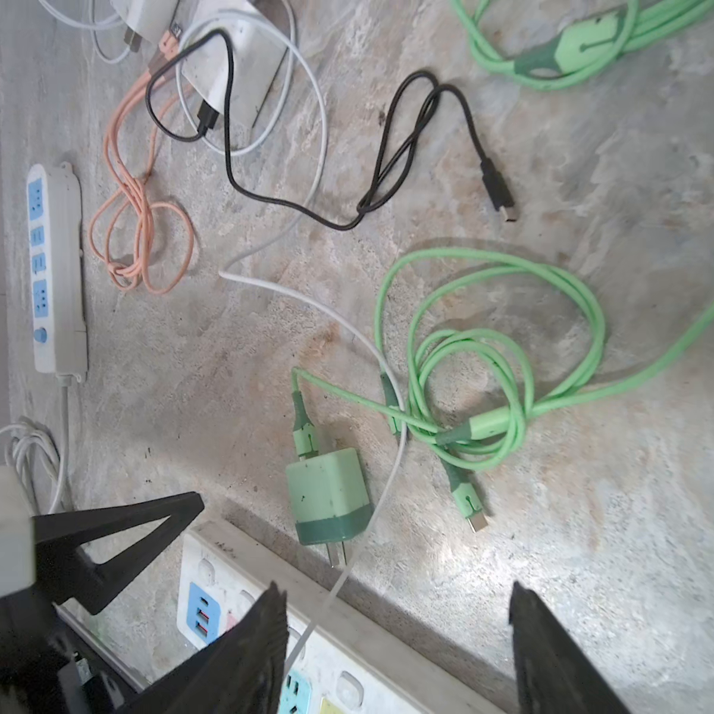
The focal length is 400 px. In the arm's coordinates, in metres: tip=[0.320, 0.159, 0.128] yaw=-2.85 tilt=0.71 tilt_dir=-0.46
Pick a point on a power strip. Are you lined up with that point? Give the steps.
Power strip: pixel (372, 649)
Where the gripper would land if lowered straight down: (520, 495)
Error right in the image ≈ -0.076 m
Error up in the image ≈ -0.085 m
Image right, in the arm's axes = (cos(yaw), sin(yaw)) = (cos(-2.85), sin(-2.85)) = (-0.958, -0.287)
Image up, in the arm's axes = (-sin(yaw), cos(yaw)) = (0.287, -0.958)
Move = error right * image right + error up * image up = -0.076 * (-0.958, -0.287) + (-0.085) * (0.287, -0.958) = (0.048, 0.103) m
Target = tip + move = (0.320, 0.159) + (0.048, 0.103) = (0.368, 0.262) m
Length of the move = sqrt(0.048^2 + 0.103^2) = 0.114 m
Lined up (within 0.02 m)? 0.114 >= 0.02, so no
